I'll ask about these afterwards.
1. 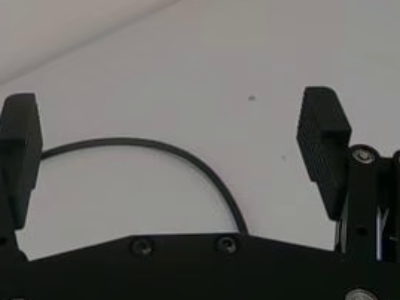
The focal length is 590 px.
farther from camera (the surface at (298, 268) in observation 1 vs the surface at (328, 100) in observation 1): The surface at (328, 100) in observation 1.
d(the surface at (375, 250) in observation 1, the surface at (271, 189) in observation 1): 9.4 inches.
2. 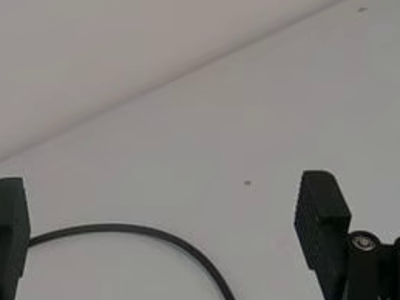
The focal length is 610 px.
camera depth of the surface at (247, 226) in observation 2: 16.1 inches.
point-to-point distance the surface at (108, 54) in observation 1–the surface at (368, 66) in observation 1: 8.3 inches.
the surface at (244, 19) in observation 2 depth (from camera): 22.6 inches.
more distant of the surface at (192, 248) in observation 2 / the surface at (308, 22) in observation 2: The surface at (308, 22) in observation 2.
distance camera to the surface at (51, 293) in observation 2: 15.1 inches.
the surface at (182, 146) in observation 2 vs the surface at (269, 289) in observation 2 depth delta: 4.6 inches.
